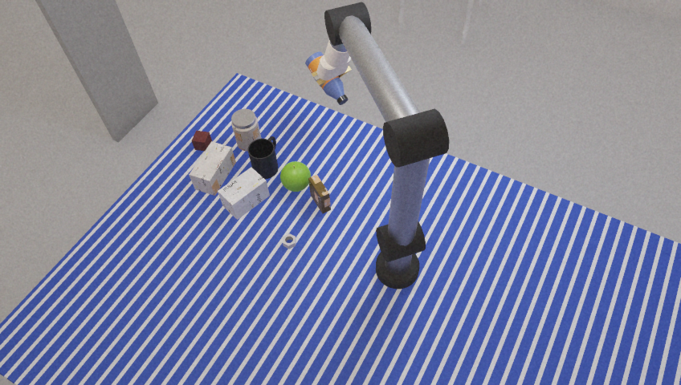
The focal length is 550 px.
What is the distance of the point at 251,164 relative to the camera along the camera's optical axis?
1.551 m

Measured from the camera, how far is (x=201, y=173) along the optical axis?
59.43 inches

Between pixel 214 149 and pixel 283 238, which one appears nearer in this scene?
pixel 283 238

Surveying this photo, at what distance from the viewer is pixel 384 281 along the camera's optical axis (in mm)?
1360

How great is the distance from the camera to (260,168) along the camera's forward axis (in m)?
1.542

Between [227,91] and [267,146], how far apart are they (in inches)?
13.27

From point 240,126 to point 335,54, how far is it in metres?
0.351

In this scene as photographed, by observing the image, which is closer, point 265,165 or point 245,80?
point 265,165

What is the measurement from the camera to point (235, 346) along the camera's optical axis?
129.8 cm

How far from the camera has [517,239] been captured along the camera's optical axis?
56.68 inches

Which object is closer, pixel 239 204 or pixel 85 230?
pixel 239 204

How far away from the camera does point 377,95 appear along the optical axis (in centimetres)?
105.1

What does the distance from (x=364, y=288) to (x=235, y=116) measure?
0.608 m

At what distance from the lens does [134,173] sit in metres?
2.705

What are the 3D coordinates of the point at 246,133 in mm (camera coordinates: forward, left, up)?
(1572, 265, 167)

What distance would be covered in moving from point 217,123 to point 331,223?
51.3cm

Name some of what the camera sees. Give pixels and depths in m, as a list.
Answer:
- box (213, 168): 1.518 m
- mug (261, 151): 1.587 m

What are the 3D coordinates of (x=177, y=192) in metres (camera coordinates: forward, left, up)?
(1.561, 0.458, -0.001)
